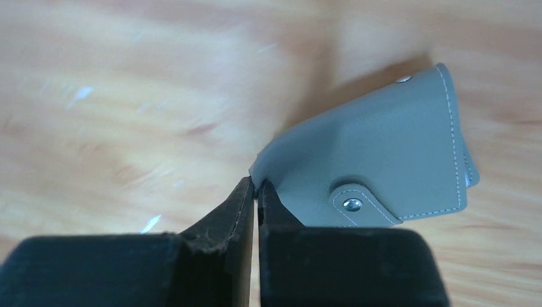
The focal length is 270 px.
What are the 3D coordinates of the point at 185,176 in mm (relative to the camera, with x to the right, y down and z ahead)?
(-54, 16, 181)

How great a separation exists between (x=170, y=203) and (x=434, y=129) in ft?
0.55

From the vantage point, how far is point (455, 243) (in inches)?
6.67

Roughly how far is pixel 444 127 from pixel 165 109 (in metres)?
0.14

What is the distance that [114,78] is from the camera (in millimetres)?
156

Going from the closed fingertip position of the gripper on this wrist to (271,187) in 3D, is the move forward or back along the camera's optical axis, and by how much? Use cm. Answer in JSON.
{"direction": "back", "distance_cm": 2.2}

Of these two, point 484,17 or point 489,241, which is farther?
point 489,241

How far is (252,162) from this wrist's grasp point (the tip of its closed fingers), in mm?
21

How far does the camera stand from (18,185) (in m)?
0.21

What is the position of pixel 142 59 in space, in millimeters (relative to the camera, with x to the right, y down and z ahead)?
(-68, -50, 147)

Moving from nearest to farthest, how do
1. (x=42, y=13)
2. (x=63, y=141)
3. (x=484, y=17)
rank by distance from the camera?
(x=484, y=17)
(x=42, y=13)
(x=63, y=141)

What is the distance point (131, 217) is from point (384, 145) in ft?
0.61

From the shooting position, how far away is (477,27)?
11.5cm

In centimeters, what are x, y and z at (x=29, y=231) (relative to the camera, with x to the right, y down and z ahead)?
(-21.3, 7.1, 24.2)

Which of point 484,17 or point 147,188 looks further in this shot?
point 147,188

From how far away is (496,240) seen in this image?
163 millimetres

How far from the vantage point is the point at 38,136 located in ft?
0.61

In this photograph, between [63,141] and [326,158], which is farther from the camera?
[63,141]

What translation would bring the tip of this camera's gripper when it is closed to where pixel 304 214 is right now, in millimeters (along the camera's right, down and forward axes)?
(24, 14, -11)

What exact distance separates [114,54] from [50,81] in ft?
0.17

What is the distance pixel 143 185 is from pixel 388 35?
0.572ft

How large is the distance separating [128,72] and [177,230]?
11.8cm

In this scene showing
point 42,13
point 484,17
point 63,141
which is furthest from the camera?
point 63,141

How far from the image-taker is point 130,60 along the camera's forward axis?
149 mm

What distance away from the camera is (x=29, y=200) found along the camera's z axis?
22.1cm

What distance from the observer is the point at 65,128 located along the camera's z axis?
179 millimetres

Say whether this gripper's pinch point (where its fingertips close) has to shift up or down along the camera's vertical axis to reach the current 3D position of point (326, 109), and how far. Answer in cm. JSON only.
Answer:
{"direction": "up", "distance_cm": 4.0}
